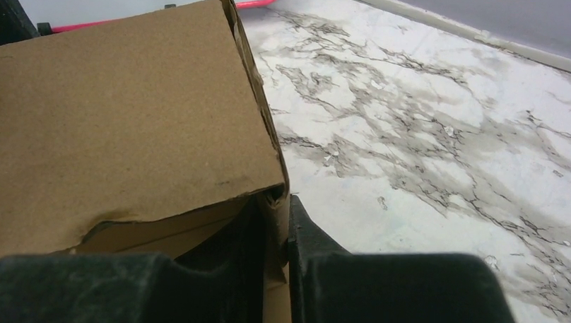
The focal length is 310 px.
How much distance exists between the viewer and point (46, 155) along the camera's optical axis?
2.56 inches

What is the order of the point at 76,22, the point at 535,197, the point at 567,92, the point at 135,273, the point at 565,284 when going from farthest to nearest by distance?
the point at 76,22 → the point at 567,92 → the point at 535,197 → the point at 565,284 → the point at 135,273

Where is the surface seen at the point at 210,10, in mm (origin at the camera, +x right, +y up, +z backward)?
(-20, 40, -81)

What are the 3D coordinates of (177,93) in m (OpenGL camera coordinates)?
(-0.025, 0.016, -0.071)

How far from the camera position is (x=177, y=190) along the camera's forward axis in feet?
0.20

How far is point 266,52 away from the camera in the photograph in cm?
36.2

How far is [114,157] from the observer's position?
0.07 meters

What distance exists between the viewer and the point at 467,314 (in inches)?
1.15

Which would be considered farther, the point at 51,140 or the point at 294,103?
the point at 294,103

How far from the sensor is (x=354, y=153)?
0.28 metres

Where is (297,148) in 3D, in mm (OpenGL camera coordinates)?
(11, 12, -283)

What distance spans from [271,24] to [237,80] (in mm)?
357

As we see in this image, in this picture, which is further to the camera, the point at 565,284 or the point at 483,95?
the point at 483,95

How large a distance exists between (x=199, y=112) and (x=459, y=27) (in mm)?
419

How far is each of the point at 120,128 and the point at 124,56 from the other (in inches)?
0.82

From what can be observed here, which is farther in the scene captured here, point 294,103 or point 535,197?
point 294,103

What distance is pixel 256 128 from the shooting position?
0.07 metres

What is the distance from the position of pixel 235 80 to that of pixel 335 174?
0.665 feet

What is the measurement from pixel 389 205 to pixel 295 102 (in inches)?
5.50

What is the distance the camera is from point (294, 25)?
15.34 inches

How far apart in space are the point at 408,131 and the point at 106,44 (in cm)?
26.4

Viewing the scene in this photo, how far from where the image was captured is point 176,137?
0.217ft

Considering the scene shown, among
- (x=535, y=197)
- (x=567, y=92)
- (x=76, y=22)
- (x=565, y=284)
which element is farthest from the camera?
(x=76, y=22)
